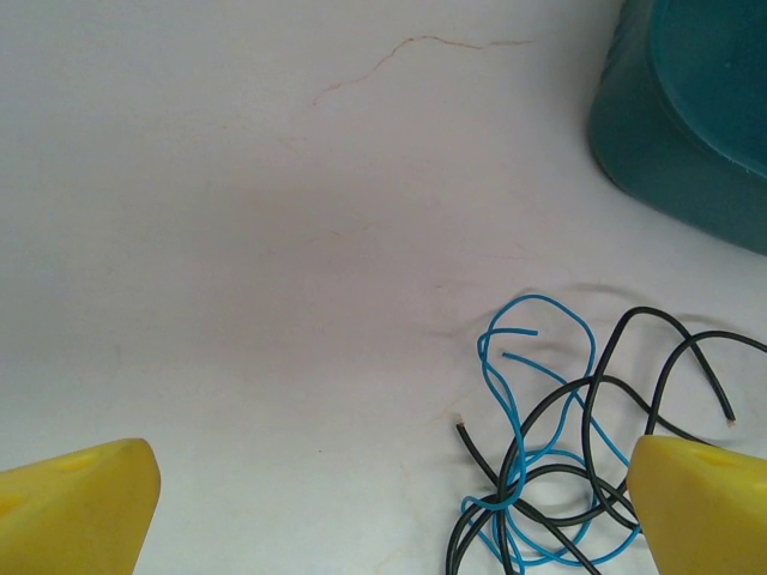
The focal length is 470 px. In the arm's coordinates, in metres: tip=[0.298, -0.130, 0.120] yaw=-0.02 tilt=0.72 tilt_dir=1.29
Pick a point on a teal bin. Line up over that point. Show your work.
Teal bin: pixel (677, 120)
Where the gripper would land: (336, 432)
Gap right in the image ≈ 0.122 m
Gap up in the image ≈ 0.114 m
Image right, in the arm's axes = (cos(yaw), sin(yaw)) = (cos(-0.02), sin(-0.02)) = (1.000, -0.020)
Image up, in the arm's axes = (-sin(yaw), cos(yaw)) = (0.020, 1.000)
Move = gap right × image right + gap up × image up = 0.122 × (1.000, -0.020) + 0.114 × (0.020, 1.000) = (0.124, 0.112) m
Goal = tip + move = (0.298, -0.130) + (0.124, 0.112) = (0.422, -0.018) m
Length of the move = √(0.124² + 0.112²) = 0.167 m
Lined up already (within 0.02 m)? 0.167 ≥ 0.02, so no
